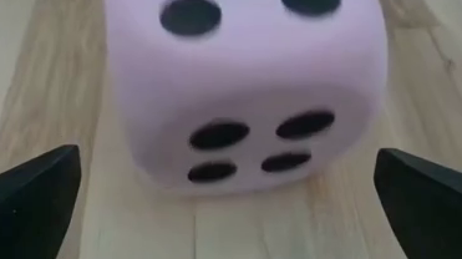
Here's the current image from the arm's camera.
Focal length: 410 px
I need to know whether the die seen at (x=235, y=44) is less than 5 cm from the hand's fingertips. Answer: yes
